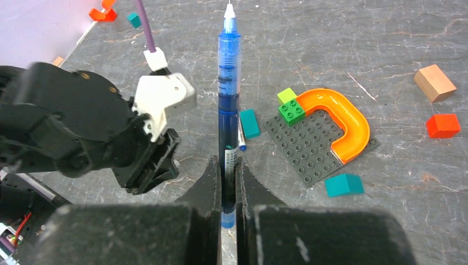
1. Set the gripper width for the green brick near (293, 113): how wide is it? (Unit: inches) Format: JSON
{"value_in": 1.3}
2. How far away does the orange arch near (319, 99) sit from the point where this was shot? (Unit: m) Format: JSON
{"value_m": 0.379}
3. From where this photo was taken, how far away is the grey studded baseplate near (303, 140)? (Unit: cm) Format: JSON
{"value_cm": 37.3}
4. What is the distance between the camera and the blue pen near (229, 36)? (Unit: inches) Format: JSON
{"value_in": 3.6}
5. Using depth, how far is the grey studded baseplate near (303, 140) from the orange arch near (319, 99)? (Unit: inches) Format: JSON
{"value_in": 2.8}
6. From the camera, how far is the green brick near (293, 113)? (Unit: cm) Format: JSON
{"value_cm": 37.5}
